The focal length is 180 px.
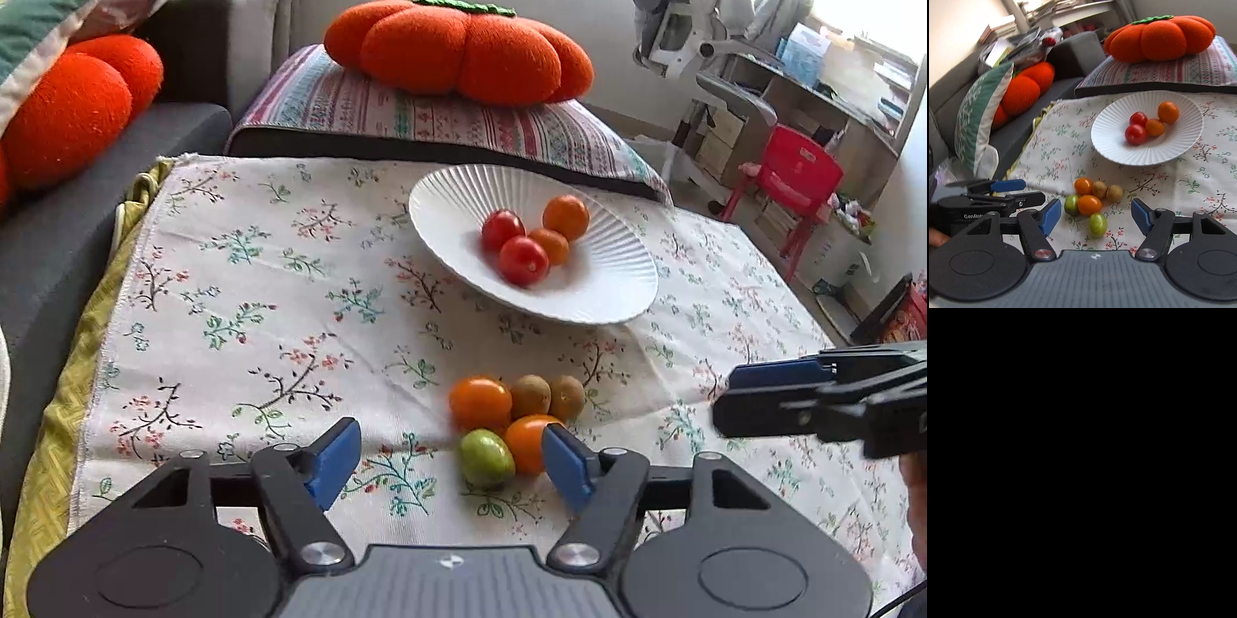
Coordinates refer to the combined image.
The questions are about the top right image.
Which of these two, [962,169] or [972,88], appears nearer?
[972,88]

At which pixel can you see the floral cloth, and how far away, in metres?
(1227,165), 0.211 metres

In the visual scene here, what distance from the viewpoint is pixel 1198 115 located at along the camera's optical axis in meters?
0.259

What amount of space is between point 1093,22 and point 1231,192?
7.008 feet

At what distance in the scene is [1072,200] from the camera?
27.9 cm

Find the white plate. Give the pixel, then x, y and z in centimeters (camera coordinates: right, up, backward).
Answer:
(1146, 156), at (10.0, -0.4, -26.4)

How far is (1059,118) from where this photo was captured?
19.84 inches

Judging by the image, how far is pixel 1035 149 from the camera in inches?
18.07

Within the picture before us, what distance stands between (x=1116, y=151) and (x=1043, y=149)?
0.219 metres

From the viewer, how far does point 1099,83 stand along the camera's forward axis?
506 millimetres

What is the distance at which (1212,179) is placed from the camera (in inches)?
8.30

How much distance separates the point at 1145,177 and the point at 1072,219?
0.137 metres

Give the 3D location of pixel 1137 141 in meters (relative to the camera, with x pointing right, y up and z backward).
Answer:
(0.096, 0.023, -0.303)

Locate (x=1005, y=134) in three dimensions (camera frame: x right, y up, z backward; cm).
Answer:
(-26.2, 6.9, -55.7)

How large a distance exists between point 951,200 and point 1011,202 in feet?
0.259

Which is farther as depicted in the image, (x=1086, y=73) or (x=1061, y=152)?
(x=1086, y=73)

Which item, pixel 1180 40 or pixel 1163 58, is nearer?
pixel 1180 40

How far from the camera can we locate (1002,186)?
0.817ft

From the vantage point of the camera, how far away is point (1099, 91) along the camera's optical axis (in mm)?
511
